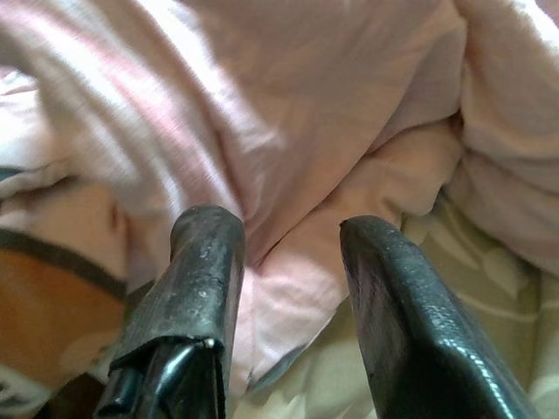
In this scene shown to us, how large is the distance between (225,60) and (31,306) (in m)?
0.145

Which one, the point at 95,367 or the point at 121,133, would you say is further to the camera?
the point at 95,367

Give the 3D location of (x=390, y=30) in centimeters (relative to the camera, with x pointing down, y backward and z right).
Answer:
(-6.7, -13.1, 4.5)

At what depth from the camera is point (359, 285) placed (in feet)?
0.291

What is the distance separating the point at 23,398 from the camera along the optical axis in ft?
0.602

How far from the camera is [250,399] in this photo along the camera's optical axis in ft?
0.605

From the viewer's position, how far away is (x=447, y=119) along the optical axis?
164 mm

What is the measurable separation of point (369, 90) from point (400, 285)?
0.105m

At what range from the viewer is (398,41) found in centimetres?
13.5

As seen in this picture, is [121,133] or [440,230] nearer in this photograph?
[121,133]

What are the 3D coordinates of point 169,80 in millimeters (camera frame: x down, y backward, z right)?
(-38, -106, -32)

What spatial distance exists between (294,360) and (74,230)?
0.126 m

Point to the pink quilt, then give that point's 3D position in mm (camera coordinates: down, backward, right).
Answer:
(332, 132), at (-32, -151, 25)

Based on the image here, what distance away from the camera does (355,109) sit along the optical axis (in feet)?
0.491

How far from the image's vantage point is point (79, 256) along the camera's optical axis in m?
0.159

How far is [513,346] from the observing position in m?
0.179

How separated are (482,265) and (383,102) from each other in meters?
0.113

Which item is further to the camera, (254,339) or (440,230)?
(440,230)
